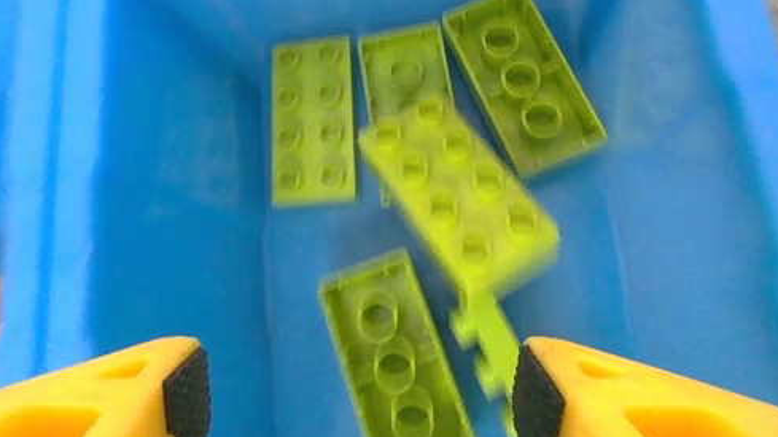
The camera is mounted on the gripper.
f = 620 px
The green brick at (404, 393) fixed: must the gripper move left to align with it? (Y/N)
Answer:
N.
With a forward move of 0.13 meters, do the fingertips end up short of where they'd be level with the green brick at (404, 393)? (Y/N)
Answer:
N.
